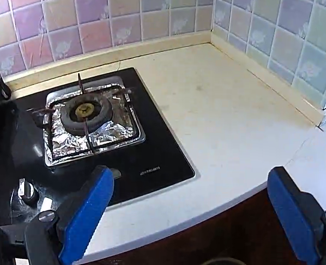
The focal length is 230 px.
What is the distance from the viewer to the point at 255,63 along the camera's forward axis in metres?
0.623

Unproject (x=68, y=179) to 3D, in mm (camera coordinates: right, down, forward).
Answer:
(-181, 93, 419)

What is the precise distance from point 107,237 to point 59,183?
0.467 feet

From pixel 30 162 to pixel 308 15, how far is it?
0.693m

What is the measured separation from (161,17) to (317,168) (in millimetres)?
619

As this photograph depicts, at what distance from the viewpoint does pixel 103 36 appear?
658mm

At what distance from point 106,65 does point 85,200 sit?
0.661 m

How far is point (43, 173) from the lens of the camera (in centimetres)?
42.7

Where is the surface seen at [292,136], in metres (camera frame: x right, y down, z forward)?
(0.290, 0.014, 0.476)

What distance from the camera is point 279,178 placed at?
0.102 meters

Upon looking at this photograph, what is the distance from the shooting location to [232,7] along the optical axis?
2.073 ft

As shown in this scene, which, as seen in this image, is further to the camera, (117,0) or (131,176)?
(117,0)

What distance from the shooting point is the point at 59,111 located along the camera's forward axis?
53.5 cm

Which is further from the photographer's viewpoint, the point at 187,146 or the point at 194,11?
the point at 194,11

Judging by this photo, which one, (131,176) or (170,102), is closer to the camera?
(131,176)

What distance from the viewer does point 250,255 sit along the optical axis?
0.687 meters

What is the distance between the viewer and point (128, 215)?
37.7 centimetres
